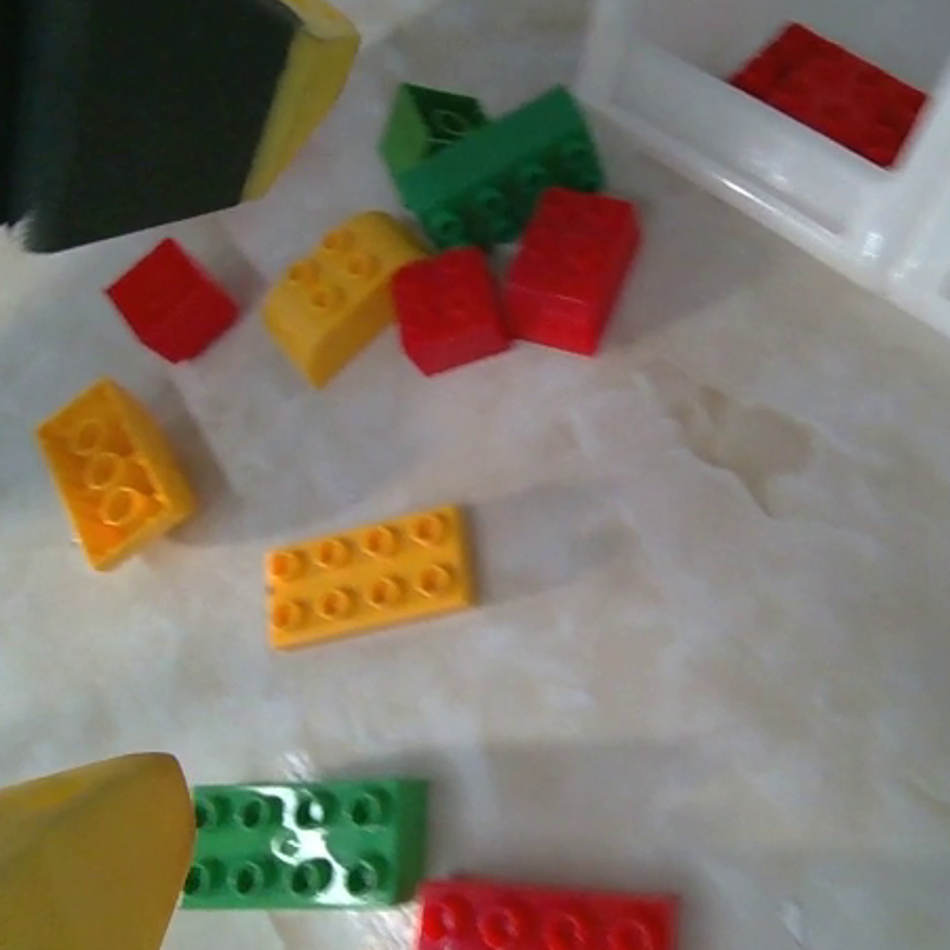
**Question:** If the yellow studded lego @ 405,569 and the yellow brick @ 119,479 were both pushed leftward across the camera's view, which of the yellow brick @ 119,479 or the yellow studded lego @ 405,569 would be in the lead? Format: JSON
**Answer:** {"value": "the yellow brick"}

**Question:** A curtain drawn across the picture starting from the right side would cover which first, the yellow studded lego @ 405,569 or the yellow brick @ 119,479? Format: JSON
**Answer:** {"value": "the yellow studded lego"}

